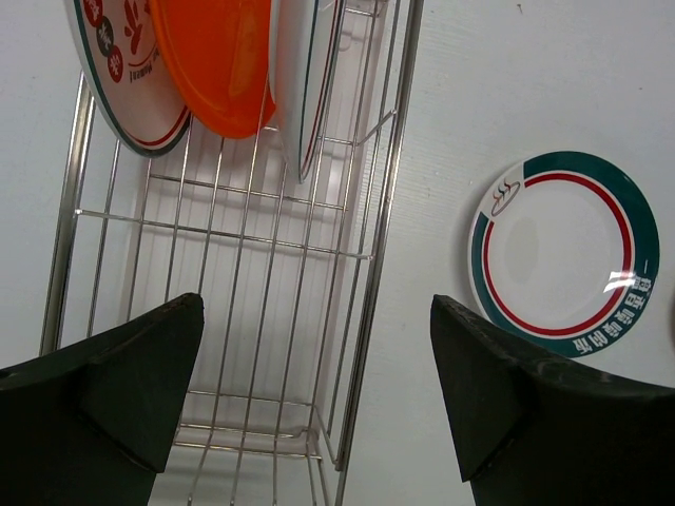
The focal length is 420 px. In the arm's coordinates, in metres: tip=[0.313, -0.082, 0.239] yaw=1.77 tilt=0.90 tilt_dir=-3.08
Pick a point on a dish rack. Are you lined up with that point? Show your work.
Dish rack: pixel (212, 218)
Where the gripper would land if lowered straight down: (283, 276)
Offset right in the image: about -0.061 m
Offset up in the image: about 0.050 m
Image right, in the arm's axes = (cos(yaw), sin(yaw)) = (cos(1.77), sin(1.77)) = (-0.198, 0.980)
Image up, in the arm's axes = (-sin(yaw), cos(yaw)) = (-0.980, -0.198)
Move = offset right * image right + offset up * image up = -0.061 * (-0.198, 0.980) + 0.050 * (-0.980, -0.198) = (-0.037, -0.070) m
Target = tip + move = (0.313, -0.082) + (-0.037, -0.070) = (0.276, -0.152) m
Length of the move = sqrt((-0.037)^2 + (-0.070)^2) = 0.079 m
Lined up (within 0.02 m)? 0.079 >= 0.02, so no
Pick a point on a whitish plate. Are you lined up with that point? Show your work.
Whitish plate: pixel (563, 241)
Where the gripper would land if lowered straight down: (283, 276)
Offset right in the image: about 0.277 m
Offset up in the image: about 0.032 m
Image right, in the arm's axes = (cos(yaw), sin(yaw)) = (cos(1.77), sin(1.77)) = (-0.198, 0.980)
Image up, in the arm's axes = (-sin(yaw), cos(yaw)) = (-0.980, -0.198)
Move = offset right * image right + offset up * image up = 0.277 * (-0.198, 0.980) + 0.032 * (-0.980, -0.198) = (-0.086, 0.265) m
Target = tip + move = (0.313, -0.082) + (-0.086, 0.265) = (0.227, 0.183) m
Length of the move = sqrt((-0.086)^2 + 0.265^2) = 0.279 m
Lined up (within 0.02 m)? 0.279 >= 0.02, so no
